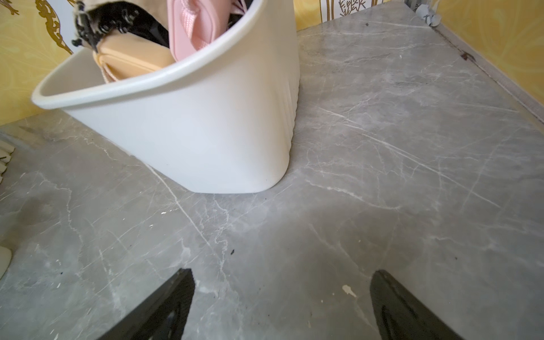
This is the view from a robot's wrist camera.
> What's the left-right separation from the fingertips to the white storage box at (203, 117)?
4.6cm left
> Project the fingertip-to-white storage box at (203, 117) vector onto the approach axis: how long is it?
5.2cm
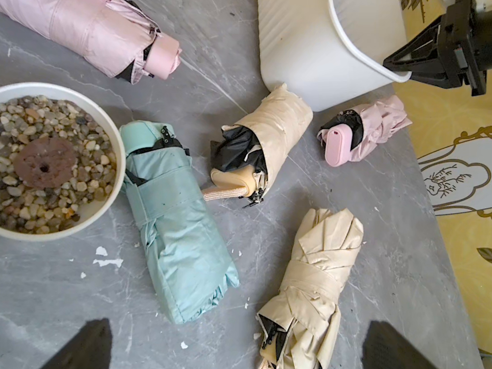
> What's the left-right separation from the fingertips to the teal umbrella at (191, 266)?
3.4cm left
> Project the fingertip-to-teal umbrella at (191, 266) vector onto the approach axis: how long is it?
12.1cm
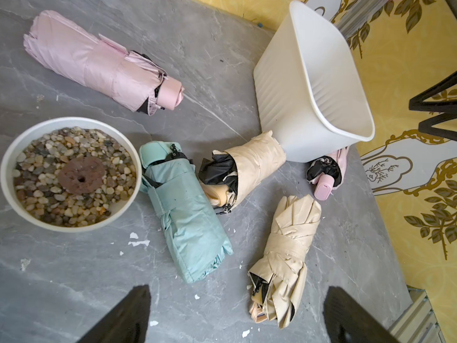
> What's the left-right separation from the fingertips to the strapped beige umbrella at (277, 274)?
5.9cm right
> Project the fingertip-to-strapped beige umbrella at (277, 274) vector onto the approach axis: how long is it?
13.6cm
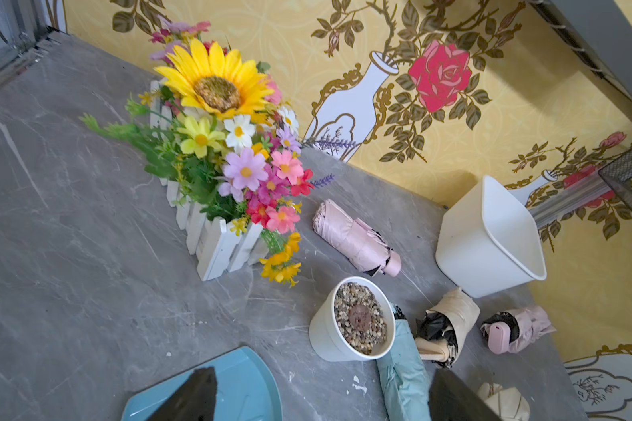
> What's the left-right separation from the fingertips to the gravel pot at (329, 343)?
1.2cm right
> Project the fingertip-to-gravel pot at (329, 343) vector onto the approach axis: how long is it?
16.2cm
